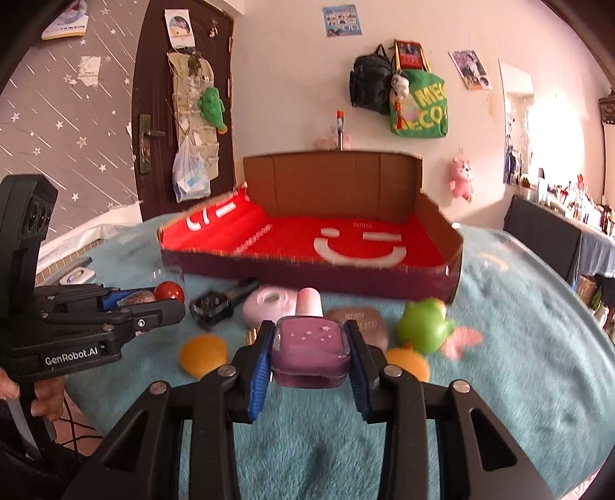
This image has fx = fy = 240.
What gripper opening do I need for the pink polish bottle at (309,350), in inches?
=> 1.3 in.
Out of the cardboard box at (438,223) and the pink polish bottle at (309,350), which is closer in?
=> The pink polish bottle.
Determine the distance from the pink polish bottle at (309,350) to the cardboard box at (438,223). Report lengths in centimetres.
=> 24.0 cm.
